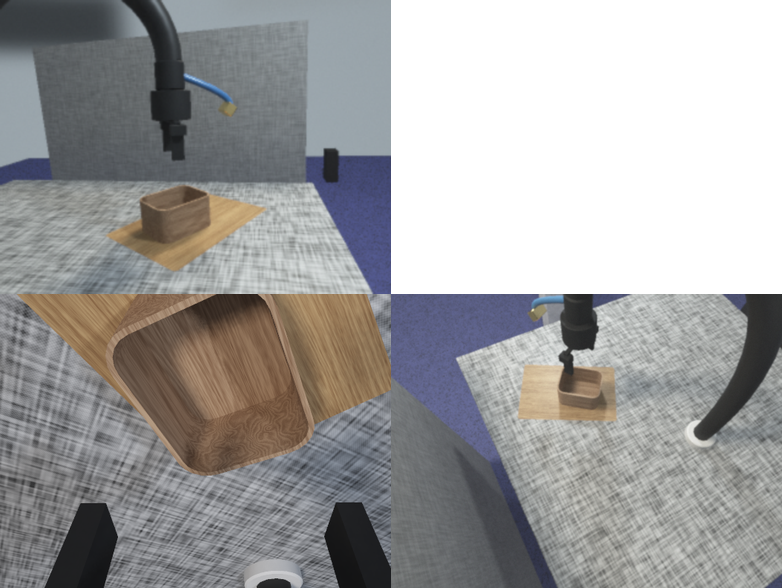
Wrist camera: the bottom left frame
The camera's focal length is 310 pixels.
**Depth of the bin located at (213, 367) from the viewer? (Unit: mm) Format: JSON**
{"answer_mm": 255}

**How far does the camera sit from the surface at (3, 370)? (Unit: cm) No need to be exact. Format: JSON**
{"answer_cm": 27}

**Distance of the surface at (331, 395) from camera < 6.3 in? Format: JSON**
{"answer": false}

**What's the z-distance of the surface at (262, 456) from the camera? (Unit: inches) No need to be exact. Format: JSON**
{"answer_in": 9}

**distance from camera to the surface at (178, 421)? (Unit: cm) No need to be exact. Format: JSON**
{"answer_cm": 25}

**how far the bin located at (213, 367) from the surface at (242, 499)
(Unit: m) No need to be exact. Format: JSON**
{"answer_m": 0.19}

